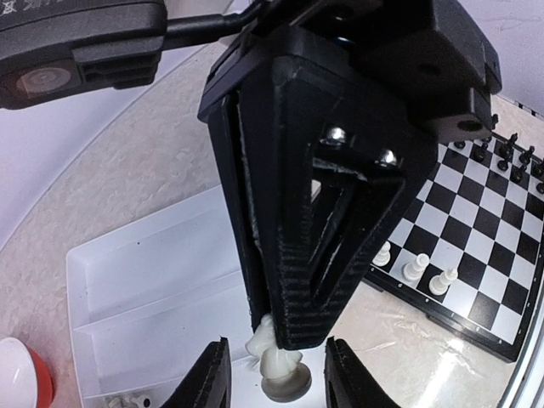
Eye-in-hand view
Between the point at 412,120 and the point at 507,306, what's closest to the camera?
point at 412,120
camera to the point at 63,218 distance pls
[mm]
396
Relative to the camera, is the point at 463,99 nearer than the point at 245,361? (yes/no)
Yes
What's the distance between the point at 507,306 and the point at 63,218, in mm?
600
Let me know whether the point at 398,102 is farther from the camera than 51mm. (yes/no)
Yes
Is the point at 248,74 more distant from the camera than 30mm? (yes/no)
Yes
